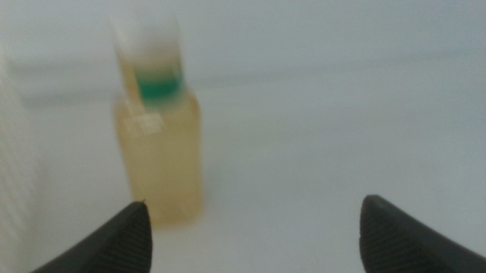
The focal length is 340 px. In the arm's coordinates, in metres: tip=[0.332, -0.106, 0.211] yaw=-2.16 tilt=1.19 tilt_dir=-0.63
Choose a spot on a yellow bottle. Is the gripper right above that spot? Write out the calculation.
Yellow bottle: at (159, 144)
Spot straight below the gripper: below the image
Gap right in the image ≈ -0.058 m
Gap up in the image ≈ 0.109 m
Image right, in the arm's axes = (cos(yaw), sin(yaw)) = (cos(-2.16), sin(-2.16)) = (-0.556, -0.831)
Image up, in the arm's axes = (-sin(yaw), cos(yaw)) = (0.831, -0.556)
Move = gap right × image right + gap up × image up = -0.058 × (-0.556, -0.831) + 0.109 × (0.831, -0.556) = (0.123, -0.012) m
Goal = tip + move = (0.332, -0.106) + (0.123, -0.012) = (0.455, -0.118) m
Length of the move = √(0.123² + (-0.012)²) = 0.124 m
Lined up (within 0.02 m)? 0.124 ≥ 0.02, so no
